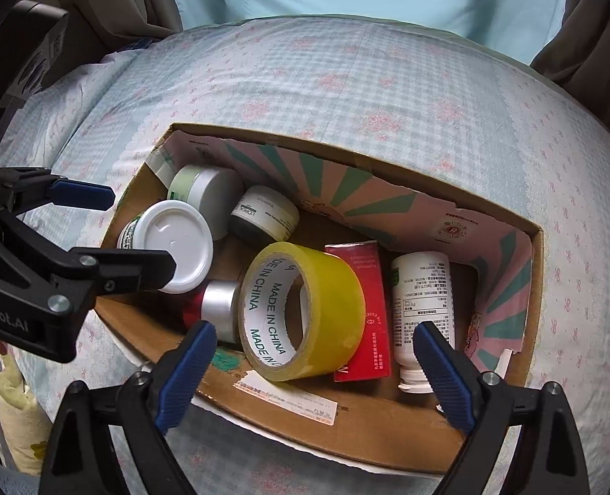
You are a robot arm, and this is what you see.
Prompt: Say the depth of the spot at pixel x=195, y=354.
Response: About 8.6 centimeters.

Prompt: the pale green jar located at x=204, y=186 vs the cardboard box located at x=342, y=433, which is further away
Response: The pale green jar.

Prompt: Tell me the distance from the camera to the white bottle located at x=426, y=312.
Response: About 16.1 centimeters.

Prompt: How far away from the viewer does the red carton located at x=376, y=317 sit?
Response: About 17.2 centimeters.

Prompt: Is it the case that the spot at pixel x=300, y=355 is closer to the camera than the spot at pixel x=361, y=401? Write 1 for yes and 0 for no.
Response: 1

Prompt: How far is the spot at pixel x=250, y=145 from me, looking through this camera?
Response: About 18.0 centimeters.

